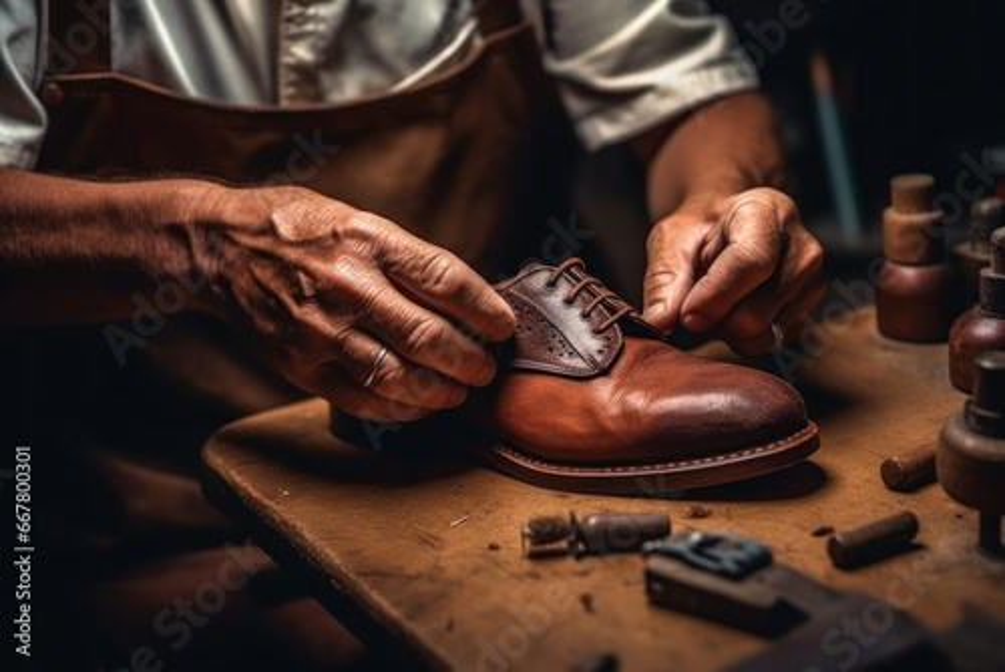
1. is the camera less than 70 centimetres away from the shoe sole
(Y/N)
N
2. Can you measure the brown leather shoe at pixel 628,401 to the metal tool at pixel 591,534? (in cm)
11 centimetres
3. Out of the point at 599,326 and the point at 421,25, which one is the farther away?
the point at 421,25
